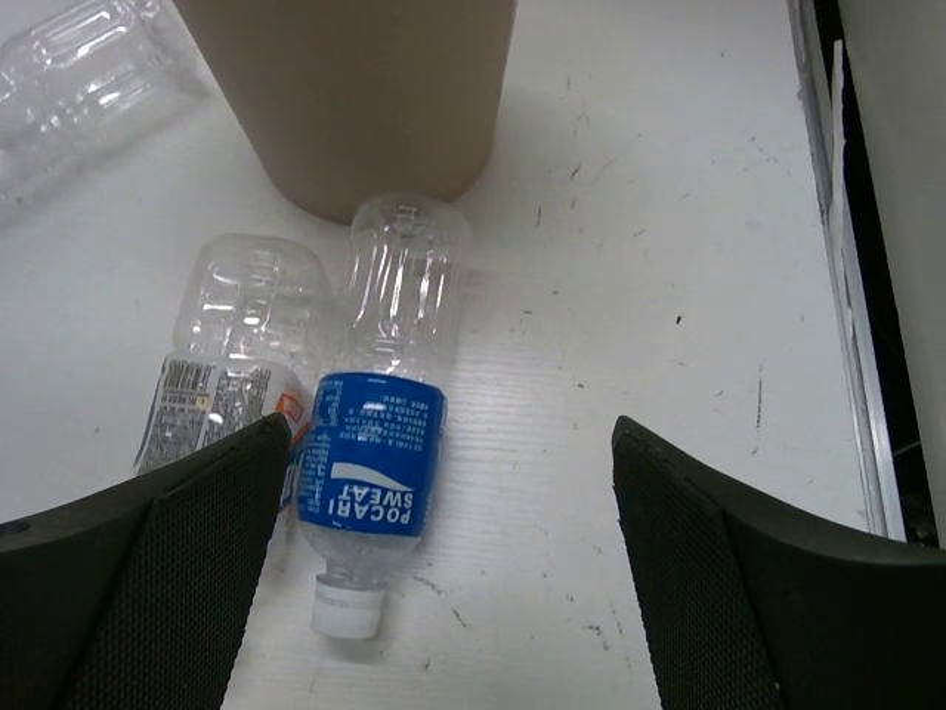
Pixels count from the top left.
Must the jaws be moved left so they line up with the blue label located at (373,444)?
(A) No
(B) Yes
(B) Yes
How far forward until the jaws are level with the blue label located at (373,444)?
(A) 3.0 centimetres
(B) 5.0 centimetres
(B) 5.0 centimetres
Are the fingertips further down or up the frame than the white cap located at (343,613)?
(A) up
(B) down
(A) up
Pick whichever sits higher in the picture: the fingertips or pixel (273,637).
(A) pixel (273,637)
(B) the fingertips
(B) the fingertips
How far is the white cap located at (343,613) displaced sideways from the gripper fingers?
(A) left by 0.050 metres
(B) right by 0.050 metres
(A) left by 0.050 metres
